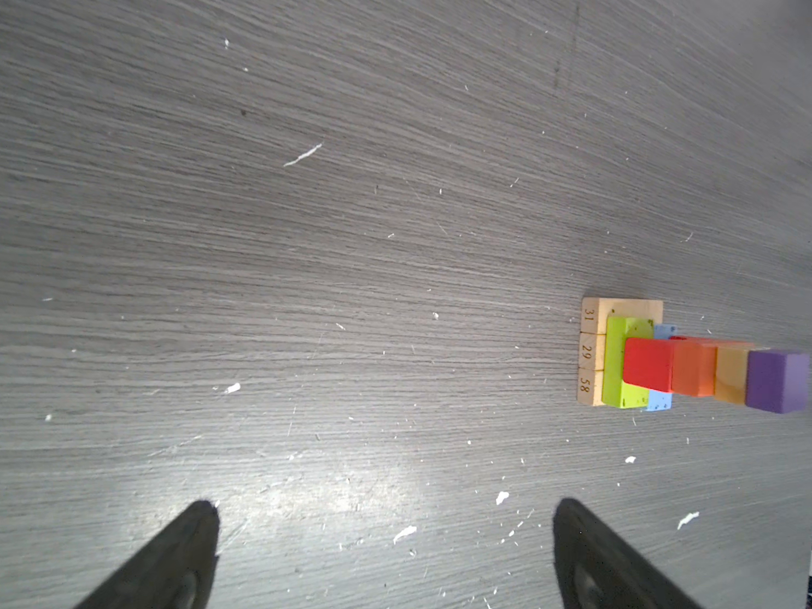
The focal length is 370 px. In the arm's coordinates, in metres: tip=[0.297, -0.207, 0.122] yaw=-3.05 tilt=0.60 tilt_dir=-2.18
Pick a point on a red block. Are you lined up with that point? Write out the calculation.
Red block: at (647, 364)
Where the gripper would land, going straight down: (294, 413)
Error right in the picture ≈ 0.219 m
Error up in the picture ≈ 0.016 m
Picture right, in the arm's axes = (cos(yaw), sin(yaw)) = (cos(-3.05), sin(-3.05)) = (-0.996, -0.091)
Picture up, in the arm's axes = (-sin(yaw), cos(yaw)) = (0.091, -0.996)
Move = error right * picture right + error up * picture up = 0.219 * (-0.996, -0.091) + 0.016 * (0.091, -0.996) = (-0.217, -0.036) m
New position = tip + move = (0.297, -0.207) + (-0.217, -0.036) = (0.080, -0.243) m
Length of the move = sqrt((-0.217)^2 + (-0.036)^2) = 0.220 m
Lined up (within 0.02 m)? 0.220 >= 0.02, so no
